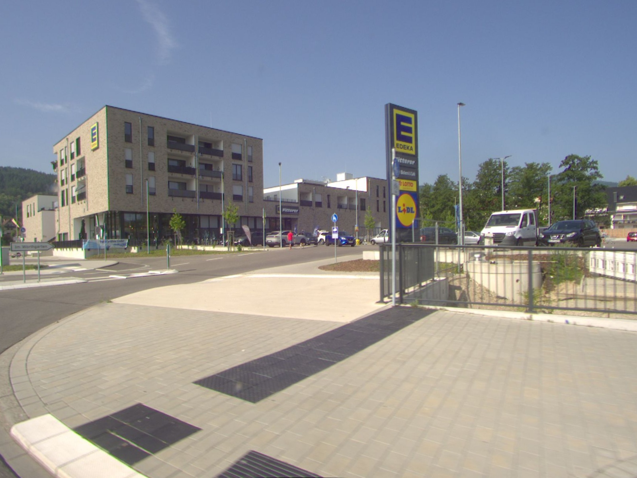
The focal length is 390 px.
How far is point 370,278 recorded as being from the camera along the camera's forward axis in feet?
49.8

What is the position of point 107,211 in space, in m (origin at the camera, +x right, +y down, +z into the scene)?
(-26.37, -3.31, 47.48)

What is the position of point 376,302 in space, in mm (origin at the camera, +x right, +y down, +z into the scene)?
(1362, 1440, 9266)

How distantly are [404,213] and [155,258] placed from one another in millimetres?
25602

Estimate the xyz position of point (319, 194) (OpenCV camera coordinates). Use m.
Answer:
(0.18, -8.00, 73.46)

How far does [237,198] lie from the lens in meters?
59.8

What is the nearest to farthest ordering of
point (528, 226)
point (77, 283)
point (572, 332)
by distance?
point (572, 332), point (77, 283), point (528, 226)

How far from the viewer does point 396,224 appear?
72.8 feet

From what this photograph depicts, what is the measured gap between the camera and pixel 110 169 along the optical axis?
46.0 metres

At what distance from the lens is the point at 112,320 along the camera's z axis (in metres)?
7.30

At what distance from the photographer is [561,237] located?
64.5 ft

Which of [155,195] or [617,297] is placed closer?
[617,297]

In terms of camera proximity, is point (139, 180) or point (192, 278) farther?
point (139, 180)

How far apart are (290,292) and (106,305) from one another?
4.88 metres

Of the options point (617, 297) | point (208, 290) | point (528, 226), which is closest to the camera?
point (208, 290)

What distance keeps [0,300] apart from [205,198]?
44580 millimetres

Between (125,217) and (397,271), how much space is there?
47.5 m

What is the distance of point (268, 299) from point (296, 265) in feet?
40.2

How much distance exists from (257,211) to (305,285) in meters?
50.5

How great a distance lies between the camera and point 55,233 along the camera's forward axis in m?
71.1

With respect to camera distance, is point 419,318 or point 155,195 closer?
point 419,318

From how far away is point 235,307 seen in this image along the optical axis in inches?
353

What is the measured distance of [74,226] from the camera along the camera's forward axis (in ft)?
185
